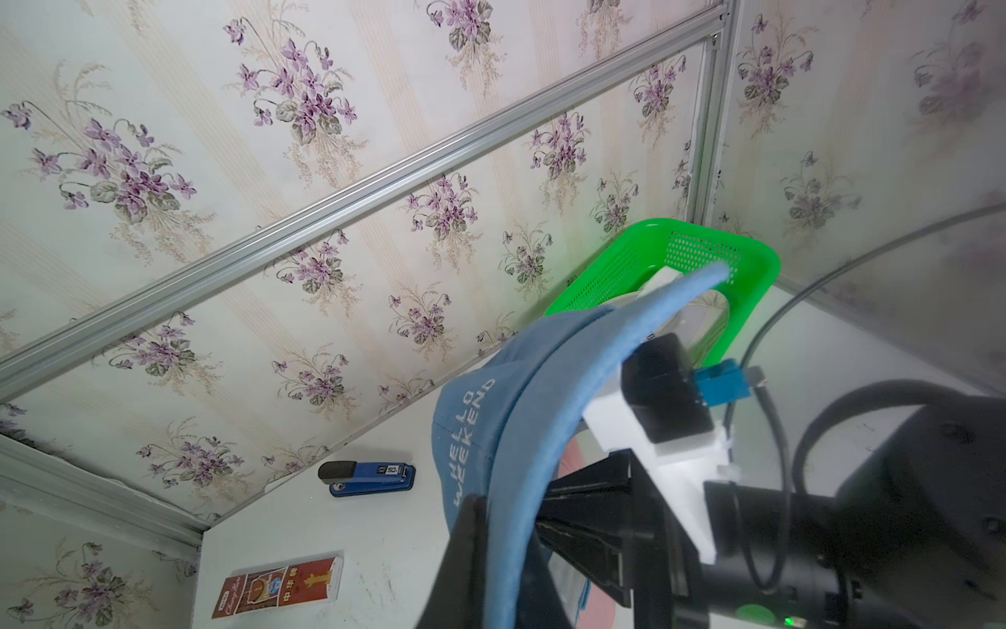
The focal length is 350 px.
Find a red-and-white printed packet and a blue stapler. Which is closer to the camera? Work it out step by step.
Red-and-white printed packet: at (305, 582), depth ≈ 51.7 cm
Blue stapler: at (351, 479), depth ≈ 57.5 cm
Comparison: 51.7 < 57.5
Answer: red-and-white printed packet
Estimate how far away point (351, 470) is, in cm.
57.8
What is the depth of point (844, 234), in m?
0.619
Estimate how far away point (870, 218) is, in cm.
58.1
